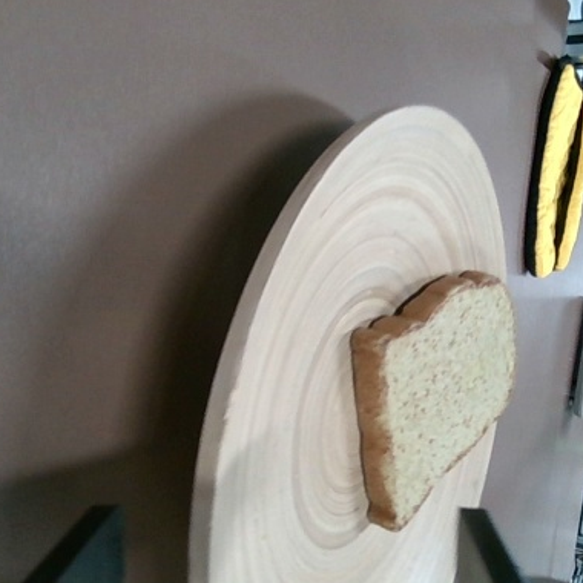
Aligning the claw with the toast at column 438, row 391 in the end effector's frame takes 7.2 cm right and 0.8 cm up.
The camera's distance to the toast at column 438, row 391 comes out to 33.1 cm.
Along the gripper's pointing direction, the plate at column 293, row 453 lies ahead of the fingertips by 8.9 cm.
